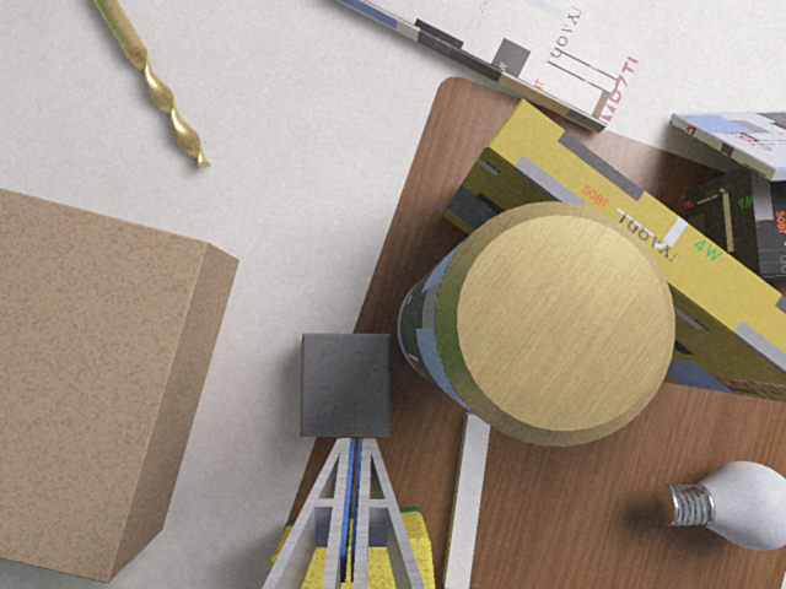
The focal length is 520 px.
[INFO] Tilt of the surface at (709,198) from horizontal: 90 degrees
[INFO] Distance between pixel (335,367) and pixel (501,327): 11.8 cm
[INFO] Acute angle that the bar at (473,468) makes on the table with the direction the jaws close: 82 degrees
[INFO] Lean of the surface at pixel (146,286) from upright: 90 degrees
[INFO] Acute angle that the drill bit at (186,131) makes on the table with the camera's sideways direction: 59 degrees
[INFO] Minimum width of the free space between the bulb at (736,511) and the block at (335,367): 12.1 cm
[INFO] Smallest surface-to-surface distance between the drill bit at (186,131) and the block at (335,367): 9.0 cm
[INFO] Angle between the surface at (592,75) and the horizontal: 0 degrees
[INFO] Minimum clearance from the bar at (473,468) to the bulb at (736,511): 7.6 cm
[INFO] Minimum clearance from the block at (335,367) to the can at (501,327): 0.4 cm
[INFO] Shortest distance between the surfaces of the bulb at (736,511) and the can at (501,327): 8.5 cm
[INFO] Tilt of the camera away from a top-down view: 5 degrees
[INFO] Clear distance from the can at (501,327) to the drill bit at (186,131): 10.9 cm
